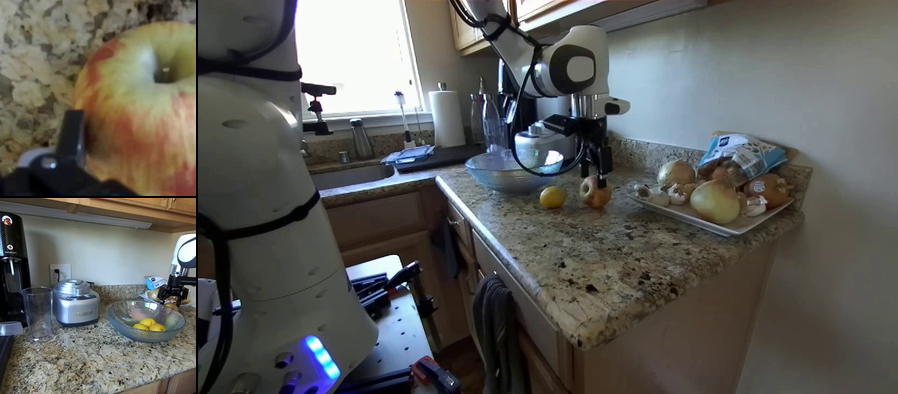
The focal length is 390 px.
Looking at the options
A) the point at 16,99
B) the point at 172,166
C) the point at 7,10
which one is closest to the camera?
the point at 172,166

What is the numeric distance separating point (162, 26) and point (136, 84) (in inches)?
1.46

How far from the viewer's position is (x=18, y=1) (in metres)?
0.202

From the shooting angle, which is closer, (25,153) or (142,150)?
(142,150)

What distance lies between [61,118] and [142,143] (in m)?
0.094

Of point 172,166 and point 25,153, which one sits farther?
point 25,153

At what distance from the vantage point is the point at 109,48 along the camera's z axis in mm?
173

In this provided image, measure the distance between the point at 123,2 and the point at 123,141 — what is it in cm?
8.5

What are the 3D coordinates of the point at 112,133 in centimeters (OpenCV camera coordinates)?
(0.6, 1.3, 14.8)

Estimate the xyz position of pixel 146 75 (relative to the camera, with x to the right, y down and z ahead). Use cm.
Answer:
(2.0, -0.9, 16.3)

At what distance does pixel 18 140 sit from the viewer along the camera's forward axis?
237mm

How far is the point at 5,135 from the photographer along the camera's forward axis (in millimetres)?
236

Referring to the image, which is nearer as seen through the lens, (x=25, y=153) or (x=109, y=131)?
(x=109, y=131)

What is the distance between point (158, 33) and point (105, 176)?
6.7cm

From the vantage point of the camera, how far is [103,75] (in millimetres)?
160

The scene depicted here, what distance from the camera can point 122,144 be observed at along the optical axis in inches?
5.77

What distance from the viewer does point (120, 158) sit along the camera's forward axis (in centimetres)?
14.8

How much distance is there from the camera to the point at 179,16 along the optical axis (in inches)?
7.97

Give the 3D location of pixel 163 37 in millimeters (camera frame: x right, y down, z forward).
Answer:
(29, -27, 173)

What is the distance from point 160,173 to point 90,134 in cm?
3.1

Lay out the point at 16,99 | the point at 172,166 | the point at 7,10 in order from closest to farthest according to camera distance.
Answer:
the point at 172,166 → the point at 7,10 → the point at 16,99

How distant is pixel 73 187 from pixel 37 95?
12.7 cm

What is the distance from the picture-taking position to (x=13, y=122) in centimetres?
23.2
